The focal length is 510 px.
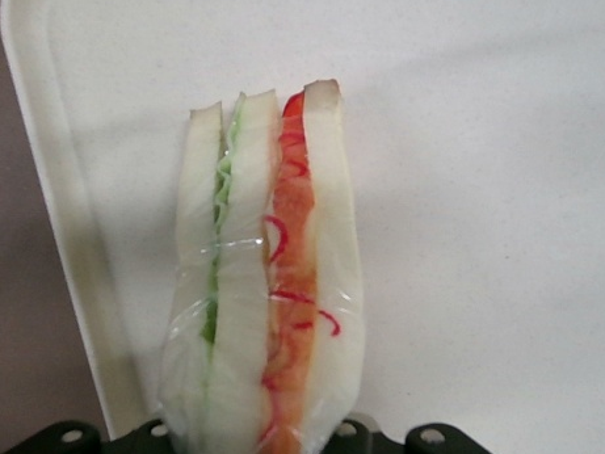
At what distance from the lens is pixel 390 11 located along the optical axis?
182mm

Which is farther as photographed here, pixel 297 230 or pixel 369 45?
pixel 369 45

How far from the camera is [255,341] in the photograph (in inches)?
4.19

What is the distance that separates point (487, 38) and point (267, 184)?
0.355ft

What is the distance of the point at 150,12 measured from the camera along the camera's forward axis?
180 mm

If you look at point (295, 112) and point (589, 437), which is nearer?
point (295, 112)

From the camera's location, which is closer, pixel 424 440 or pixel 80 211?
pixel 424 440

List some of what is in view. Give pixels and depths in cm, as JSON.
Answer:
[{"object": "tray", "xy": [515, 167], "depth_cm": 19.0}, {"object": "sandwich", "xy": [265, 297], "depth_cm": 11.3}]

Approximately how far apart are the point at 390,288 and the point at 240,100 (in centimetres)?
9.0

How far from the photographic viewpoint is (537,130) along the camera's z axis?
18.8 centimetres

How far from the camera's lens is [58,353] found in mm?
201

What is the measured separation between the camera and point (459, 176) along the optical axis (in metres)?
0.19

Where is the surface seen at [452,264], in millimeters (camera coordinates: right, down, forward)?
(58, 14, 195)

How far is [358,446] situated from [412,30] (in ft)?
0.47

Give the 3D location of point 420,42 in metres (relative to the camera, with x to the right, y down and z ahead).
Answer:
(0.043, -0.067, 0.183)

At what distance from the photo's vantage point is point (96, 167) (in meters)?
0.19

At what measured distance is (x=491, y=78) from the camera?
0.608 feet

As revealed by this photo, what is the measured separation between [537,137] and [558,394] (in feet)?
0.34
